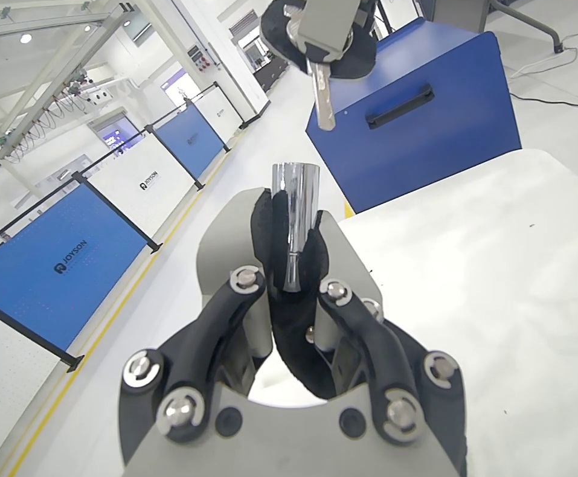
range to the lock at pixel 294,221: 0.12 m
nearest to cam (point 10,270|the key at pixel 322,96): The key at pixel 322,96
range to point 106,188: 3.22 m
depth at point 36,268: 2.42 m
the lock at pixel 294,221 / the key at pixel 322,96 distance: 0.06 m
